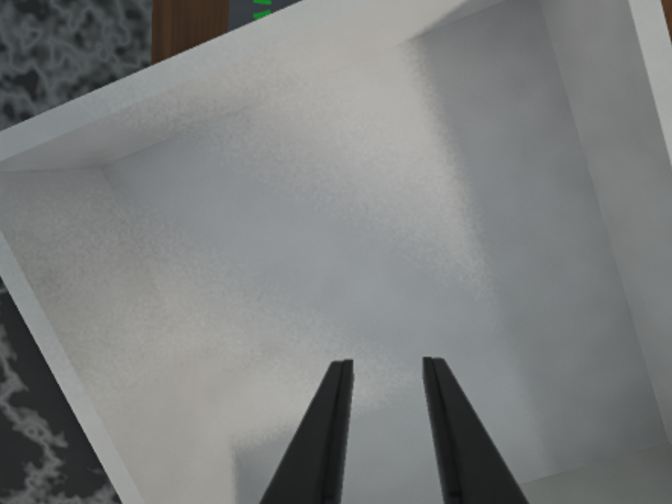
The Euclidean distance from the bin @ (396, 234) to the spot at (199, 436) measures 4.3 inches.
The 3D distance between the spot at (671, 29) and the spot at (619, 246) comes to 3.0 inches.
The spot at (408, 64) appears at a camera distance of 5.8 inches.
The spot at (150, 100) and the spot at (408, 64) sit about 3.3 inches from each other.
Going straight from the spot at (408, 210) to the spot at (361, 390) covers 3.0 inches.
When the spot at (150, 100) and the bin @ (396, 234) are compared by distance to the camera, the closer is the spot at (150, 100).
